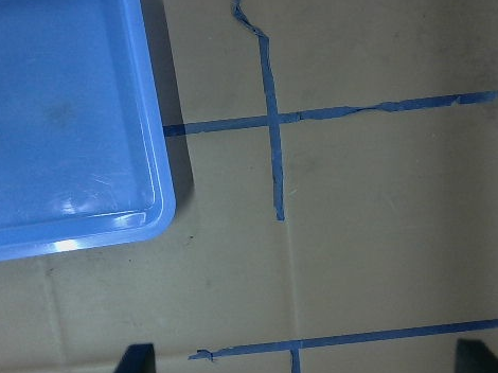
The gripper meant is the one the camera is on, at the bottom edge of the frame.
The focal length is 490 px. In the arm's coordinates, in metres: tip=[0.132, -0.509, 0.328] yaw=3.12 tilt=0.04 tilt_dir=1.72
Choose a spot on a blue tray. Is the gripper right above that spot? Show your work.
Blue tray: at (46, 156)
Where the gripper would land: (277, 190)
Error right in the picture ≈ -0.225 m
Error up in the picture ≈ 0.037 m
Picture right, in the arm's axes = (cos(yaw), sin(yaw)) = (cos(3.12), sin(3.12)) = (-1.000, 0.022)
Picture up, in the arm's axes = (-sin(yaw), cos(yaw)) = (-0.022, -1.000)
Move = error right * picture right + error up * picture up = -0.225 * (-1.000, 0.022) + 0.037 * (-0.022, -1.000) = (0.224, -0.042) m
Target = tip + move = (0.132, -0.509) + (0.224, -0.042) = (0.356, -0.551) m
Length of the move = sqrt(0.224^2 + (-0.042)^2) = 0.228 m
Lined up (within 0.02 m)? 0.228 >= 0.02, so no
